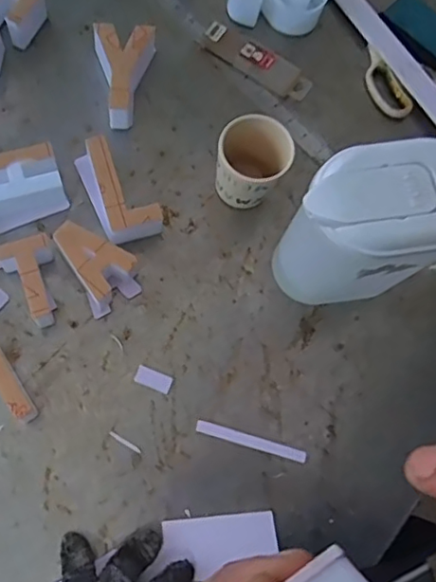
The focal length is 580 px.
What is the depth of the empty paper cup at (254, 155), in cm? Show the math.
Endpoints: (251, 113), (251, 208)
Physical size ≈ 9.9 cm
Size in the image = 208 - 113 = 95 px
Distance from the camera = focal length * physical size / size in the image = 580 * 9.9 / 95 = 60.4 cm
